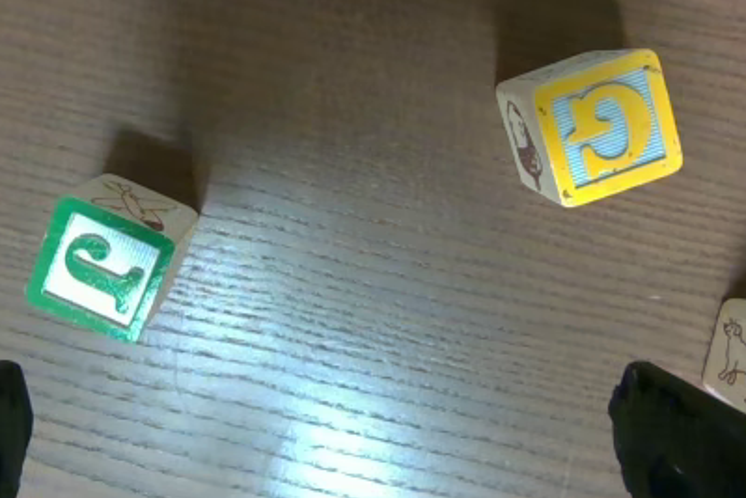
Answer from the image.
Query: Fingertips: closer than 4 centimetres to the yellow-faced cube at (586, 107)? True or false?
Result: false
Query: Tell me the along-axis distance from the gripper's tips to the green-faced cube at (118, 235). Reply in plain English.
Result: The green-faced cube at (118, 235) lies ahead of the gripper tips, along the gripper axis, by 5.3 centimetres.
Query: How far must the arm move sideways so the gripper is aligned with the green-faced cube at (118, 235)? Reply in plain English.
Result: The left/right displacement of the green-faced cube at (118, 235) relative to the tool tip is 4.6 centimetres to the left.
